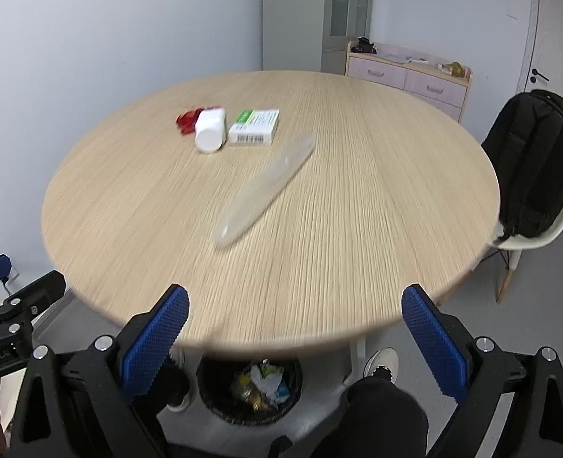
- In this image, is the red crumpled wrapper near (186, 118) over 20 centimetres away from the camera? Return a boolean.
- True
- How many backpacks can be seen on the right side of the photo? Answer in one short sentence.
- There is one backpack.
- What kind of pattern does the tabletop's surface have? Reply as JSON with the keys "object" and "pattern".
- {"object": "tabletop", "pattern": "wood grain"}
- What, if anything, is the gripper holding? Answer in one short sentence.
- The gripper isn't holding anything.
